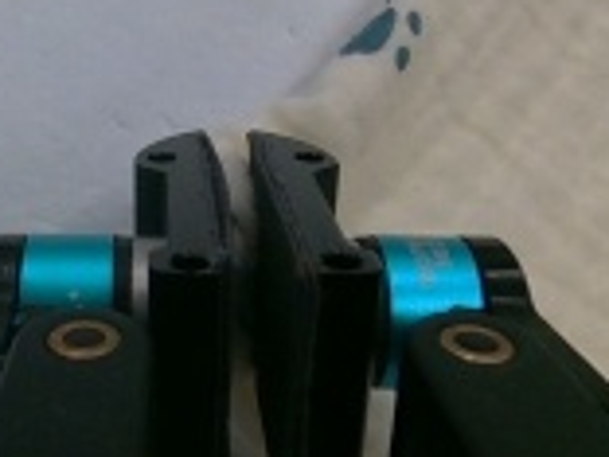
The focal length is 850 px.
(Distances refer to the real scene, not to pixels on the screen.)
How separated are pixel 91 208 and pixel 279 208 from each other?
0.041 meters

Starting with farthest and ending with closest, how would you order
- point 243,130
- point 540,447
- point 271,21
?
point 271,21
point 243,130
point 540,447

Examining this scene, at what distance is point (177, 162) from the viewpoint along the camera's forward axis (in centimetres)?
9.5

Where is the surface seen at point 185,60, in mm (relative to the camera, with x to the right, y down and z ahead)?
(-19, -27, 133)

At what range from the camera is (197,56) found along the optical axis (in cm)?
13.3

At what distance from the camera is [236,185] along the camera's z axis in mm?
103

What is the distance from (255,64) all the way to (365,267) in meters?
0.064

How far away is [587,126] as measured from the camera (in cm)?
13.3

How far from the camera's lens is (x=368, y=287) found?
8.0 centimetres

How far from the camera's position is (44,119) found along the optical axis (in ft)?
0.403

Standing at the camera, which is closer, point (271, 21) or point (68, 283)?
point (68, 283)

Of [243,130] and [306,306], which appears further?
[243,130]

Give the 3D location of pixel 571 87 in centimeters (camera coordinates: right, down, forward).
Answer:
(4.0, -2.2, 13.7)

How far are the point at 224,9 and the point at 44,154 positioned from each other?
0.040 meters

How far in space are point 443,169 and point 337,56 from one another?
0.91 inches

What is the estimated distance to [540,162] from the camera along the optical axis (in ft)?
0.421

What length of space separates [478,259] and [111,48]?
0.233 ft

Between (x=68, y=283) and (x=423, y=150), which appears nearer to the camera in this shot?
(x=68, y=283)

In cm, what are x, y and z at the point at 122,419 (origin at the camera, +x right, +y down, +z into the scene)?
(-1.3, 1.4, 6.2)

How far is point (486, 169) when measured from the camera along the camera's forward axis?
0.125 meters

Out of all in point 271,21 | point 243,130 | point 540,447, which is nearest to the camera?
point 540,447

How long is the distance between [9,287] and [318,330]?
0.098 feet

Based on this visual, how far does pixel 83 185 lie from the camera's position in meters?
0.120
